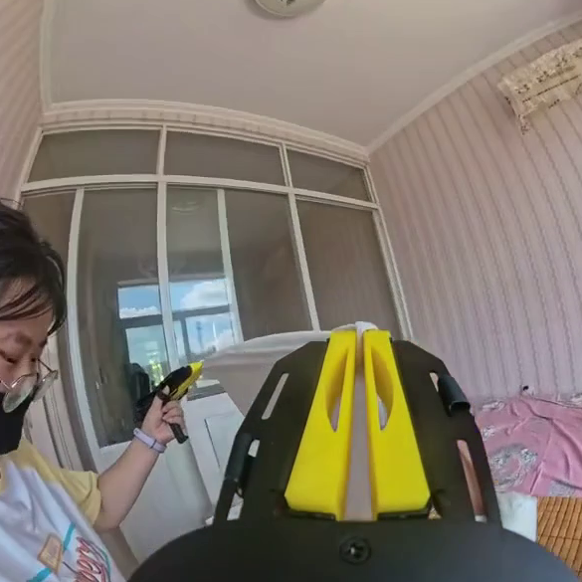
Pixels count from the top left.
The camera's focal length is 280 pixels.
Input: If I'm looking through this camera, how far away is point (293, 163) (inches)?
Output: Estimated at 92.8 in.
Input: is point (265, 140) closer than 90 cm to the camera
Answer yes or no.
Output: no
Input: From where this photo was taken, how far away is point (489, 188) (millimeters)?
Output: Depth: 1697 mm.
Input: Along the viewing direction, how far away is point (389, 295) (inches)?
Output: I'd say 101.3 in.
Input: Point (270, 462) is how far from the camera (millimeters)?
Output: 64 mm.
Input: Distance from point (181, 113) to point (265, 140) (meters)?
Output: Around 0.714 m.
